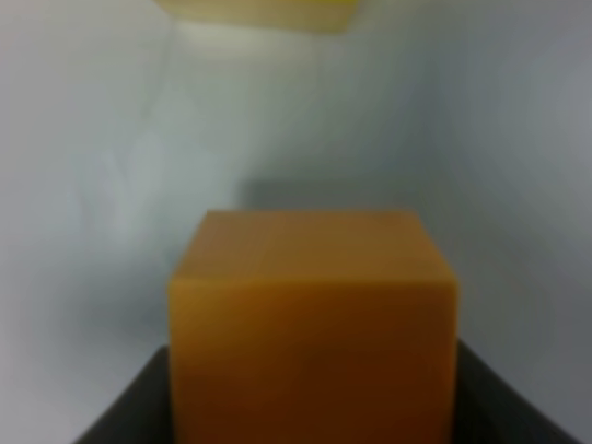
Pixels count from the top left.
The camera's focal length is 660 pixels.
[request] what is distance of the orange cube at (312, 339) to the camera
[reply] 10.0 centimetres
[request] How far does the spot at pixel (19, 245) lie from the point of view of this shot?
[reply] 16.2 centimetres
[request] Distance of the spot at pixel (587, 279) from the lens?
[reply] 16.2 centimetres
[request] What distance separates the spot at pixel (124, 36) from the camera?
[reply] 15.5 centimetres
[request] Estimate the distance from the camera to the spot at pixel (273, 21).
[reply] 14.4 centimetres
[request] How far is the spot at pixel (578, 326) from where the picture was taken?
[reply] 16.3 centimetres
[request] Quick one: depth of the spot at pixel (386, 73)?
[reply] 15.6 centimetres
